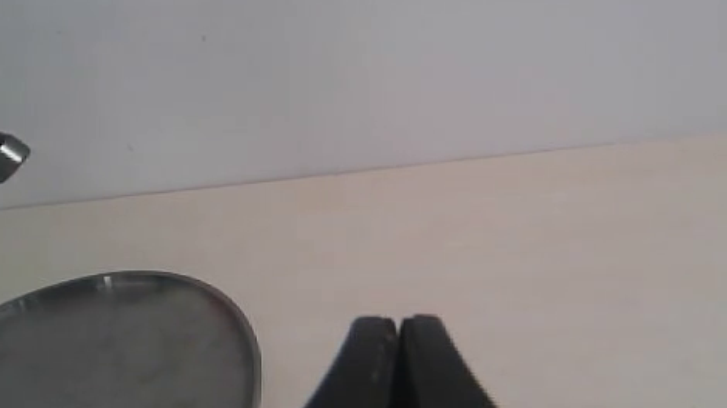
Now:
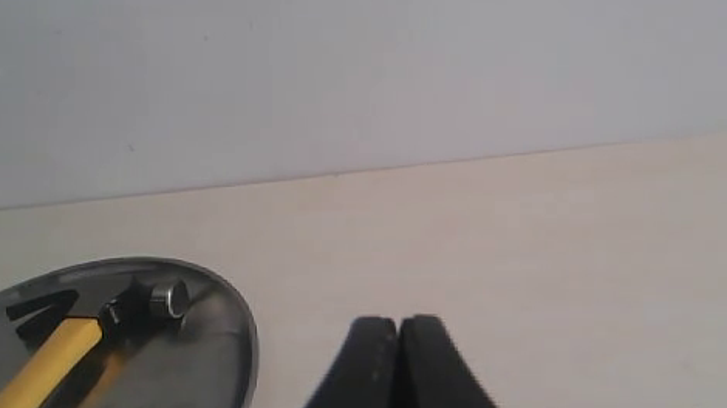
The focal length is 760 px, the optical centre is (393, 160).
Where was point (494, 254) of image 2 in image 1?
[490, 252]
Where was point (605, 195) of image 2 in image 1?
[599, 190]
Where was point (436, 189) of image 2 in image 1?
[430, 190]
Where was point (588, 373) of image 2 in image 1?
[589, 368]
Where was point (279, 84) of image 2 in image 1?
[269, 89]
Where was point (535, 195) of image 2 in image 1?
[530, 193]
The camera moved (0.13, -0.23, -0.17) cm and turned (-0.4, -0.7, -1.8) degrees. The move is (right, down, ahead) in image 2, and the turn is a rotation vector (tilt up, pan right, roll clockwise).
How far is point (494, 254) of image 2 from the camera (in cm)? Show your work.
Same point in image 1: (490, 252)
Lens distortion: small
Without the rotation = (490, 252) rotated by (0.4, 0.7, 1.8) degrees = (497, 250)
Shift in y = 250 - 254 = -4 px, too small to triangulate
Depth ~ 47.7 cm
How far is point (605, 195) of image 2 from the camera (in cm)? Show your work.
Same point in image 1: (599, 190)
Lens distortion: small
Without the rotation = (599, 190) rotated by (0.4, 0.7, 1.8) degrees = (608, 191)
Shift in y = 191 - 195 = -4 px, too small to triangulate
Depth ~ 50.3 cm
